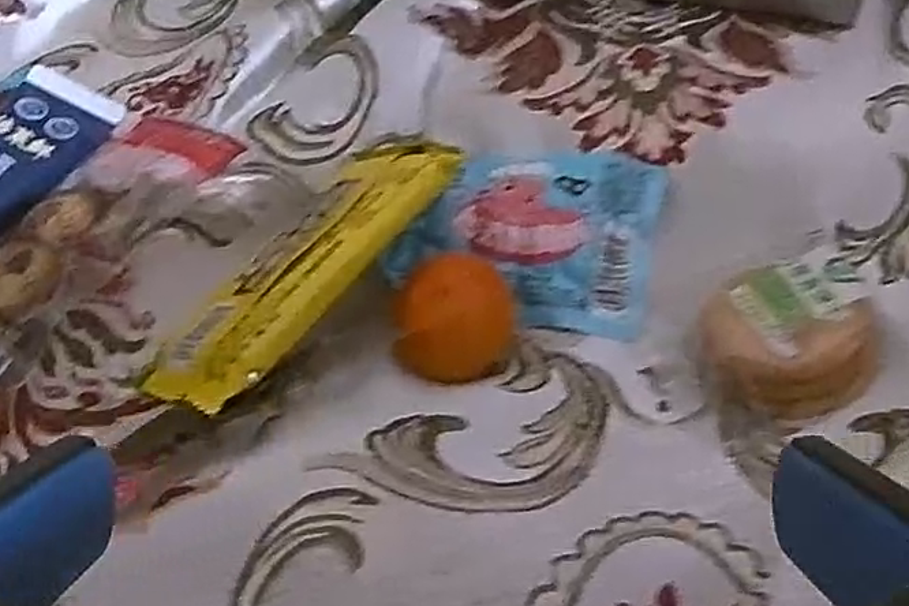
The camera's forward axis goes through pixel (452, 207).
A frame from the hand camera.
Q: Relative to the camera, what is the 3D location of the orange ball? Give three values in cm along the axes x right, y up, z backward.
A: (0.3, -3.2, -28.7)
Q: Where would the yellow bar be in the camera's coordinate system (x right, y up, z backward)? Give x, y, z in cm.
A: (-4.1, -2.0, -28.4)
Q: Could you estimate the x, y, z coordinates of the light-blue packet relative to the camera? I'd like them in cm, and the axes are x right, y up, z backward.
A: (3.5, -1.2, -32.2)
